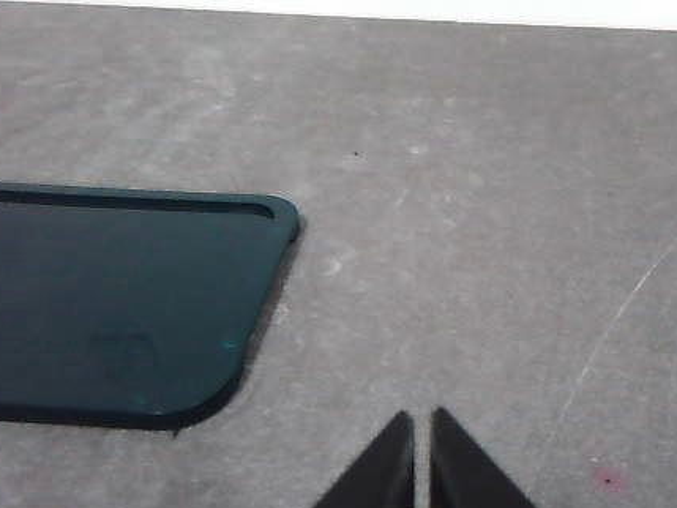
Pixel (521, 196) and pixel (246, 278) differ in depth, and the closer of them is pixel (246, 278).
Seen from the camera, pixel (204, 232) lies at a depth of 0.382m.
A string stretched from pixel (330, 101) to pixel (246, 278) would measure 0.220m.
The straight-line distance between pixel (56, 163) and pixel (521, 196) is 0.283m.
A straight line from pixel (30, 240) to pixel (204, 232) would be 0.086m long.
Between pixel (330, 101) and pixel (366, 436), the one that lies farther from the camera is pixel (330, 101).
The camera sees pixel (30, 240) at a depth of 0.384m.
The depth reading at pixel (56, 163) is 0.459m.
